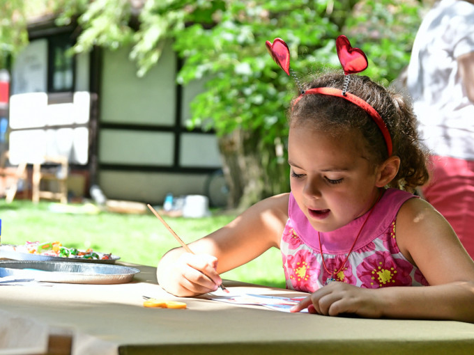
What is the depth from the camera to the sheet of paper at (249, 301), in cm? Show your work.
Opposite edges: (207, 298), (296, 305)
Real span across the view ≈ 16.7 cm
Span in the image = √((296 - 207)² + (305 - 298)²) = 89 px
Focal length ≈ 800 px
Depth = focal length × real span / span in the image = 800 × 16.7 / 89 = 150.1 cm
